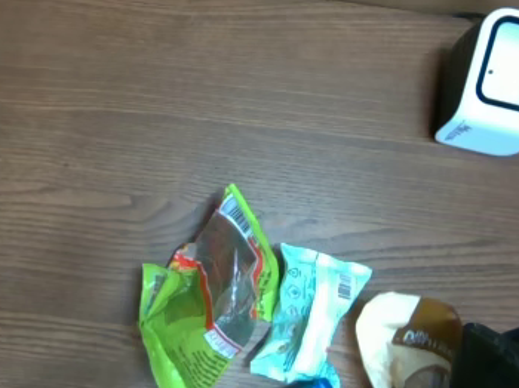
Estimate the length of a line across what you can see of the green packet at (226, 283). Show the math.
True span: about 14.6 cm
Edge pixels: (150, 356), (269, 243)
Span in the image = sqrt((269 - 150)^2 + (356 - 243)^2) = 164 px
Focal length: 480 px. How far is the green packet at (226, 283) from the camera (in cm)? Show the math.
Distance from the camera = focal length * true span / span in the image = 480 * 14.6 / 164 = 42.7 cm
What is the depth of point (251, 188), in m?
0.492
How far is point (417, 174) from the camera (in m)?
0.506
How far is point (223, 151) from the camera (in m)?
0.501
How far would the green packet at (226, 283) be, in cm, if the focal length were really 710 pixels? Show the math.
Distance from the camera = focal length * true span / span in the image = 710 * 14.6 / 164 = 63.2 cm
